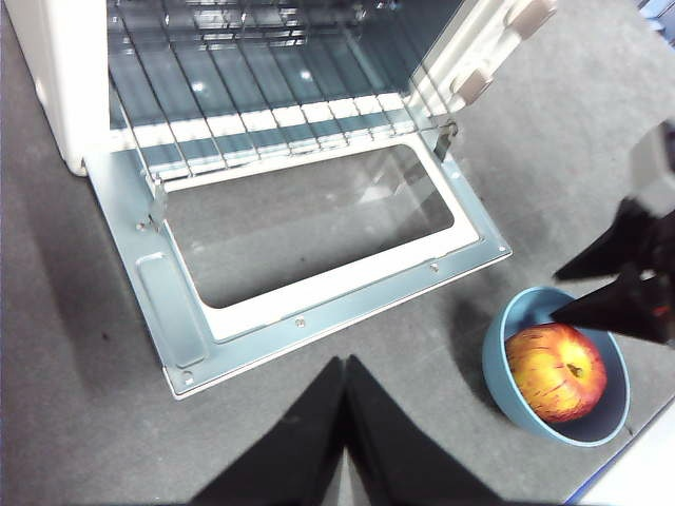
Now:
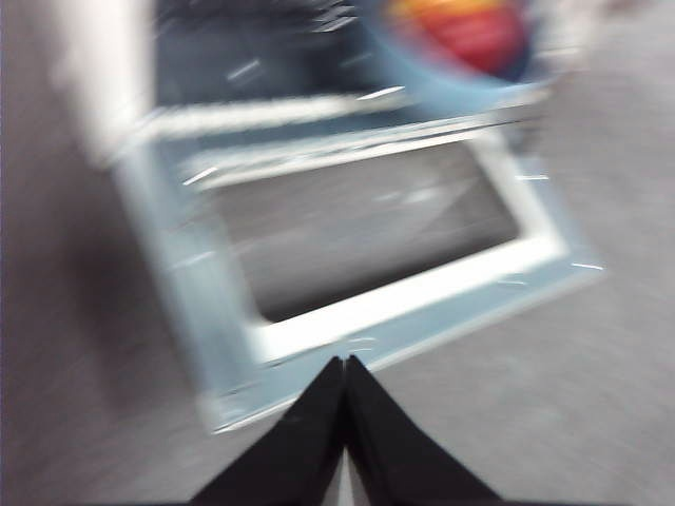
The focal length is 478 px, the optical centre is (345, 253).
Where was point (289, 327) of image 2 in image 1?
[239, 309]
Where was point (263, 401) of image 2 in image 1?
[219, 370]
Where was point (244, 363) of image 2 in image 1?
[202, 339]
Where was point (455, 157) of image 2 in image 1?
[386, 159]
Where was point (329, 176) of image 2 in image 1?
[274, 179]
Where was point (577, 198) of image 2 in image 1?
[494, 192]
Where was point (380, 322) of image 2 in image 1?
[318, 302]
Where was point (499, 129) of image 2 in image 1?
[425, 134]
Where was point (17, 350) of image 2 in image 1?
[2, 339]
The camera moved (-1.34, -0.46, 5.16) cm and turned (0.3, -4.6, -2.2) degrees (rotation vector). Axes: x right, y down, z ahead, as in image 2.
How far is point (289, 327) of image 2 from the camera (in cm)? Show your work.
Same point in image 1: (239, 309)
Lens distortion: small
Corrected for the turn = (239, 309) rotated by (-0.3, 4.6, 2.2) degrees = (277, 307)
Disparity in y = 307 - 327 = -20 px
Pixels from centre = 307 - 253 = 54 px
Depth = (focal length * move down - pixels from centre * move ahead) / disparity = (478 * (-0.46) - 54 * 5.16) / (-20) = (-219.88 - 278.64) / (-20) = -498.52 / (-20) = 24.9 cm
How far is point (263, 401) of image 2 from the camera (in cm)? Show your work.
Same point in image 1: (219, 370)
Lens distortion: small
Corrected for the turn = (219, 370) rotated by (-0.3, 4.6, 2.2) degrees = (255, 366)
Disparity in y = 366 - 401 = -35 px
Pixels from centre = 366 - 253 = 113 px
Depth = (focal length * move down - pixels from centre * move ahead) / disparity = (478 * (-0.46) - 113 * 5.16) / (-35) = (-219.88 - 583.08) / (-35) = -802.96 / (-35) = 22.9 cm
